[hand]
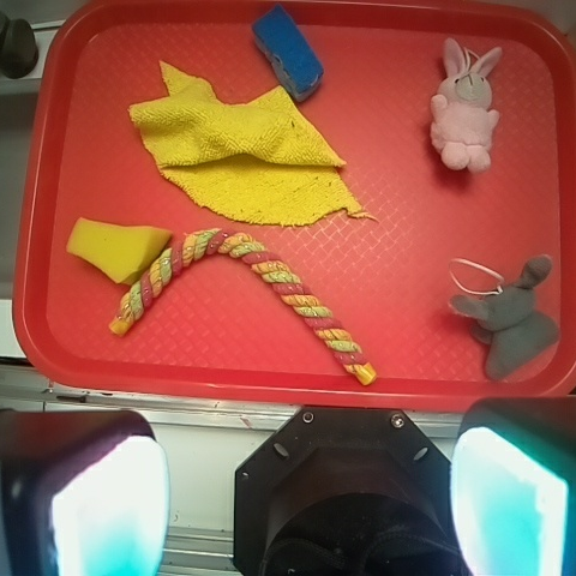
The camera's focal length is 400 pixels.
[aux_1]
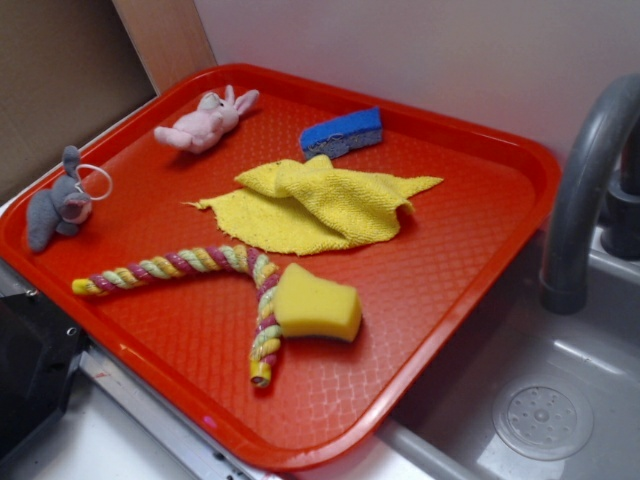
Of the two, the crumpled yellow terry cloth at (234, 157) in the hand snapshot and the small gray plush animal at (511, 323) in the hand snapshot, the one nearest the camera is the small gray plush animal.
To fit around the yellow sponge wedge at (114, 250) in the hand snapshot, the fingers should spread 3.9 centimeters.
